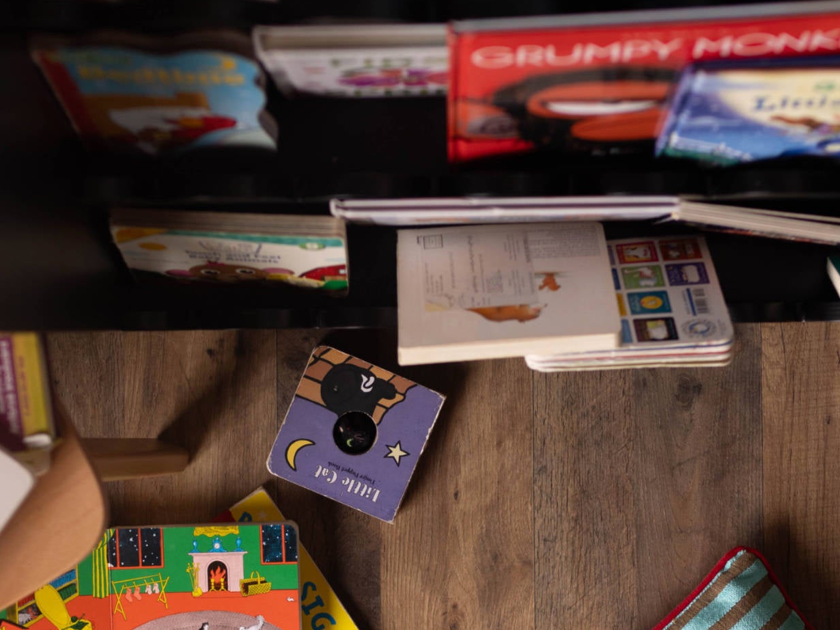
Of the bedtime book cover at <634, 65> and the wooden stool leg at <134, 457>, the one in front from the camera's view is the bedtime book cover.
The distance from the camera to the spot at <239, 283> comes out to 805mm.
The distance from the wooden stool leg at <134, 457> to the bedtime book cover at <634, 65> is 447mm.
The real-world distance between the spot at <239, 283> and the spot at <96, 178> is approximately 166mm.
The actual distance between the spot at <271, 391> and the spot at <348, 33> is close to 416mm.
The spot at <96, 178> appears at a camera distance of 652mm.
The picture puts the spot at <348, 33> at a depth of 550mm.
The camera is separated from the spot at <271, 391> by 931mm.
